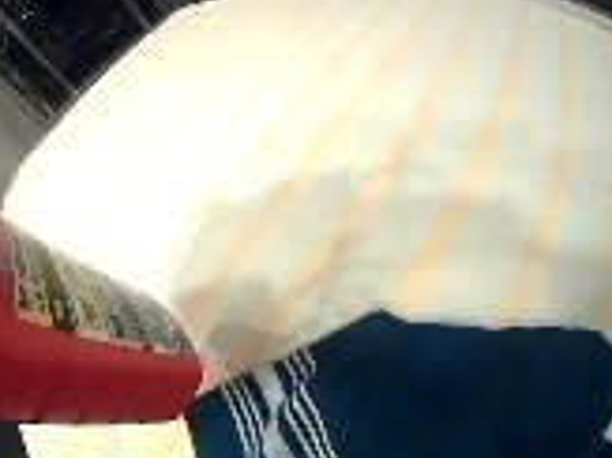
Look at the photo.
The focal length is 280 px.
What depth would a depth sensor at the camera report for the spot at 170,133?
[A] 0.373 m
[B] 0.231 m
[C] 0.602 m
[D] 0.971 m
A
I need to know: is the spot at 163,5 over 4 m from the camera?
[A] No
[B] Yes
A
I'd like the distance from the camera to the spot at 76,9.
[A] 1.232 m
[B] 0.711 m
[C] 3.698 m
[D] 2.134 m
D
